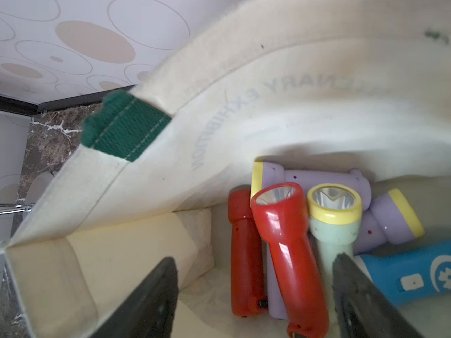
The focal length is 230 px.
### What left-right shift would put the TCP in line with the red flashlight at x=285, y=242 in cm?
right 2.4 cm

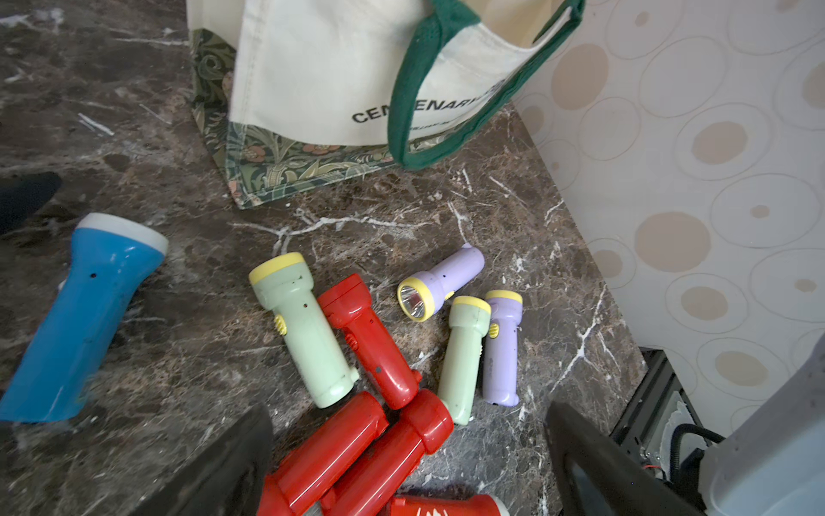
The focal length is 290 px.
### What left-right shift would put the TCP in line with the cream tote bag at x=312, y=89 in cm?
left 6.2 cm

